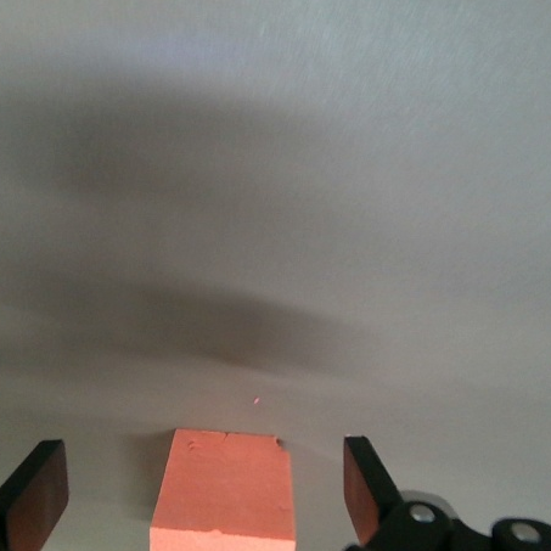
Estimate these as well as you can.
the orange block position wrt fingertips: Right by 0.6 cm, down by 4.4 cm, forward by 3.1 cm
